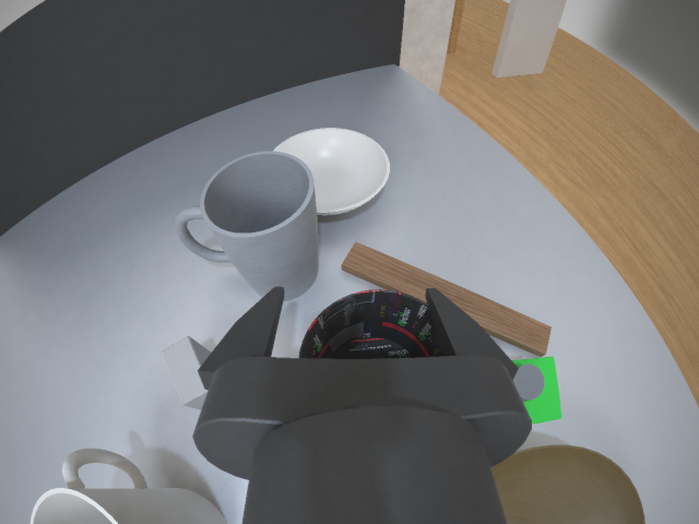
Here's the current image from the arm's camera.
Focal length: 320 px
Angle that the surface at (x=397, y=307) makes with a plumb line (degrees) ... 3
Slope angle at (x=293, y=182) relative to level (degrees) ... 88
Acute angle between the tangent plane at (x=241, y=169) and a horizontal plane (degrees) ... 89
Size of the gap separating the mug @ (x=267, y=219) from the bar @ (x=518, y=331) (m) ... 0.020
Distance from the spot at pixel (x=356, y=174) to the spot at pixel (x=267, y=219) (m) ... 0.119
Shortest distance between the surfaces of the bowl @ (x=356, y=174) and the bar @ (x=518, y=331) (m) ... 0.028
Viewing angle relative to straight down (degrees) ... 31
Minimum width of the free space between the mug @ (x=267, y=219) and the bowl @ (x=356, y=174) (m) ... 0.008
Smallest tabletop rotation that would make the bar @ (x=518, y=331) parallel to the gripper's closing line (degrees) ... 28
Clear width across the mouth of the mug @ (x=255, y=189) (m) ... 0.070
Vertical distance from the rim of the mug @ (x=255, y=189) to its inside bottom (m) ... 0.097
